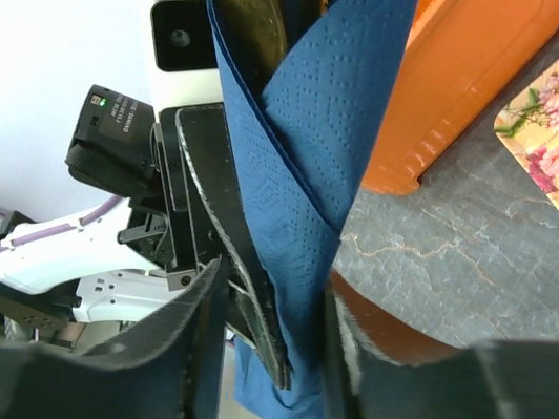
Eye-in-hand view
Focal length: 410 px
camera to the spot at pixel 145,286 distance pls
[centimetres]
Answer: 49.7cm
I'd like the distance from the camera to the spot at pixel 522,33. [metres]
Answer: 0.425m
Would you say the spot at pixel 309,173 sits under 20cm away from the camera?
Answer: Yes
